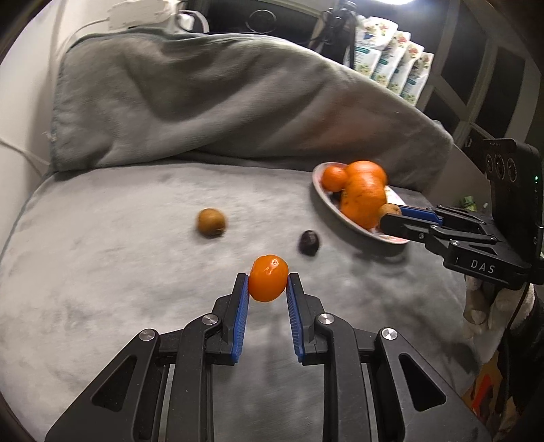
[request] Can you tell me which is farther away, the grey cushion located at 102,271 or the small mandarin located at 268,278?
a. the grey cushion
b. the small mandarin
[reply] a.
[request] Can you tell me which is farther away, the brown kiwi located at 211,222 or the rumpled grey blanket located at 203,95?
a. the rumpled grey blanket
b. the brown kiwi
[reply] a.
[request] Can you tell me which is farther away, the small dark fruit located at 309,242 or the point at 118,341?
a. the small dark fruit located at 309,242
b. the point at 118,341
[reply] a.
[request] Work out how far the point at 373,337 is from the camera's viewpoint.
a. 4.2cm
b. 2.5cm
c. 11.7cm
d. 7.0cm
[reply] d.
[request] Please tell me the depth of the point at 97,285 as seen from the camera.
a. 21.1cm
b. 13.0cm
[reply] b.
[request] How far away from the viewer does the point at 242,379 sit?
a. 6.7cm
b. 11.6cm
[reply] b.
